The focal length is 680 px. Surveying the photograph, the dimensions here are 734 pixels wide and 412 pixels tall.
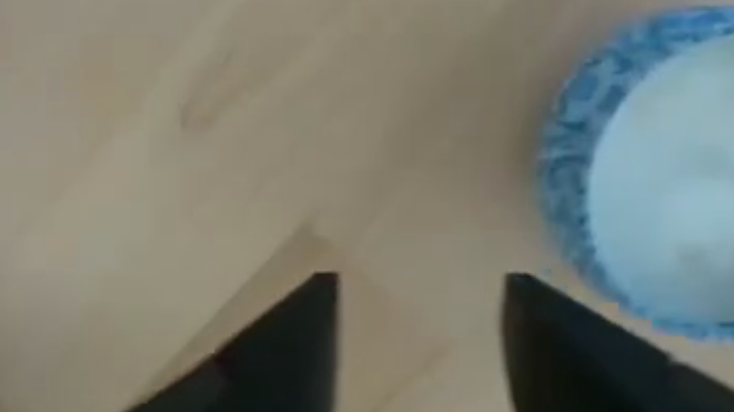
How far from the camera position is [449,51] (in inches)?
6.04

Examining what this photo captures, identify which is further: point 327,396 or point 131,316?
point 131,316

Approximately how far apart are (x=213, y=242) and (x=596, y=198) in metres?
0.088

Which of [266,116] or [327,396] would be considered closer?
[327,396]

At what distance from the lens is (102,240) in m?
0.162

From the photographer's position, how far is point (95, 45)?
0.150m

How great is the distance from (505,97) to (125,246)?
97 millimetres

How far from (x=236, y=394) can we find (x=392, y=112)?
3.97 inches

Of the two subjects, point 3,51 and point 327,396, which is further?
point 3,51

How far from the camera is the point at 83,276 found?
0.165 meters

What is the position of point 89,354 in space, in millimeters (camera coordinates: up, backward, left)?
(-37, -171, 70)

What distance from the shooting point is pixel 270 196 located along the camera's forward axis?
6.34 inches

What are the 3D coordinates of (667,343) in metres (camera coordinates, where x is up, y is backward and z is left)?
(-0.035, -0.176, -0.077)

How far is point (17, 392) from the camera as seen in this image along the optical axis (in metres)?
0.173

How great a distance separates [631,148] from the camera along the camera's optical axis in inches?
5.21

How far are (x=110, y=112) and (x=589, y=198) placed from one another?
0.347ft

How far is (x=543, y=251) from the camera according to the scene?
0.168 m

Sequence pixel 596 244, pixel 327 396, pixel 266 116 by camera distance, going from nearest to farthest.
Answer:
pixel 327 396
pixel 596 244
pixel 266 116

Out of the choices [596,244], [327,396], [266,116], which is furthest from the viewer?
[266,116]

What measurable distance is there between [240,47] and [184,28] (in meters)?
0.013

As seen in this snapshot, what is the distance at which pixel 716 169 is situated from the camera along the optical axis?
13.7cm

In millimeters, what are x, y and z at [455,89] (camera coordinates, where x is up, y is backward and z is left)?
(27, -156, -20)
